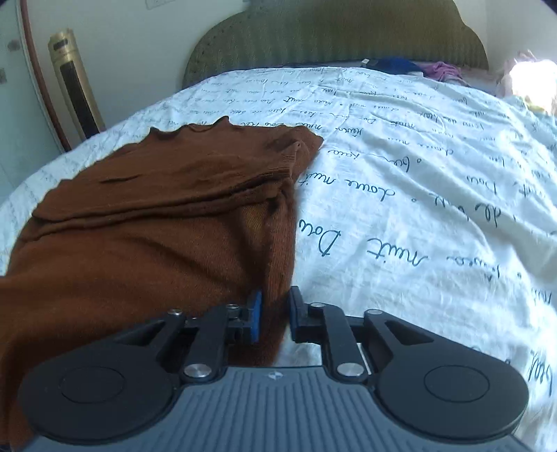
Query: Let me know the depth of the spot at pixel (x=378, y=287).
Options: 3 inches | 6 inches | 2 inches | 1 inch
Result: 6 inches
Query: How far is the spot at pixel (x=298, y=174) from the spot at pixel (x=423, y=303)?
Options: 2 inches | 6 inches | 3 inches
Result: 6 inches
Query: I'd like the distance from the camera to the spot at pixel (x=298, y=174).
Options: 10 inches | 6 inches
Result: 10 inches
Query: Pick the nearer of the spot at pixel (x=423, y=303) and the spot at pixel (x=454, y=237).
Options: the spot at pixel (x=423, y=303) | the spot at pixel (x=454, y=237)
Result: the spot at pixel (x=423, y=303)
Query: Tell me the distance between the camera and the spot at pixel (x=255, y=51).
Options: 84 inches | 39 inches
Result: 39 inches
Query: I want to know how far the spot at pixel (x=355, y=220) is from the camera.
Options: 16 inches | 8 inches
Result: 8 inches
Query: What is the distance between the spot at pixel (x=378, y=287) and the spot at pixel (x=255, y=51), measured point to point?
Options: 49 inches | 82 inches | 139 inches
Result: 49 inches
